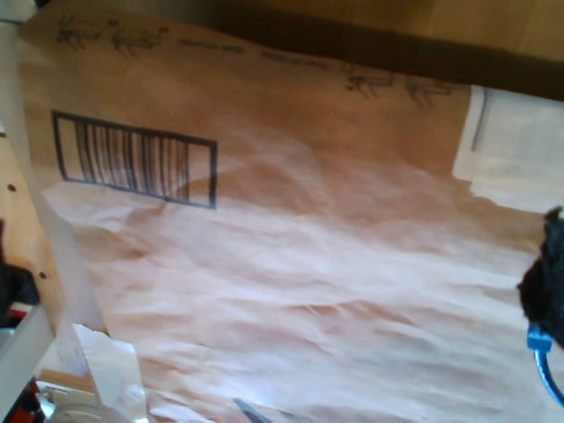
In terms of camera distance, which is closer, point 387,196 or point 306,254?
point 387,196

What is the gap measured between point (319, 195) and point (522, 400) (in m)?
0.217

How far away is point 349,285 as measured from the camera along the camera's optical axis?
0.986ft

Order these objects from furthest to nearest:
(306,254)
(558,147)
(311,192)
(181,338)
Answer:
(181,338)
(306,254)
(311,192)
(558,147)

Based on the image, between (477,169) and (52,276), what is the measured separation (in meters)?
0.407

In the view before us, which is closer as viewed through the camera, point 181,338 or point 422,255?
point 422,255

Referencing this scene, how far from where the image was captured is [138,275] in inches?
12.89

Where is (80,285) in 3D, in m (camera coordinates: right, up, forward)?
(-0.134, -0.048, 0.364)

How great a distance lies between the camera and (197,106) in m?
0.222

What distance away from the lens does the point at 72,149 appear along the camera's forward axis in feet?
0.811

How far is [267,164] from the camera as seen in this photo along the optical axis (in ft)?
0.758

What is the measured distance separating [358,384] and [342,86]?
0.236m

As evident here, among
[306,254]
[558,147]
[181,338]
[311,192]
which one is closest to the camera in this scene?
[558,147]

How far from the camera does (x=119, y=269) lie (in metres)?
0.326

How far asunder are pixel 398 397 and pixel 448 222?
0.601 feet

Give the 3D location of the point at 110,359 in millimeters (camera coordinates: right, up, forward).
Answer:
(-135, -115, 431)

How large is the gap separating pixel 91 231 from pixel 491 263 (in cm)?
21.1

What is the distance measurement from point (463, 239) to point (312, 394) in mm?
201

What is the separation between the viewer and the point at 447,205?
0.230 meters

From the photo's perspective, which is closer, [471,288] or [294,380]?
[471,288]

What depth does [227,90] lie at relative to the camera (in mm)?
217

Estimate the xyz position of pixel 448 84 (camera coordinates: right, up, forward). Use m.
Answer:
(0.065, 0.051, 0.209)

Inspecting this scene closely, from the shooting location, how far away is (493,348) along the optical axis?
1.042 ft
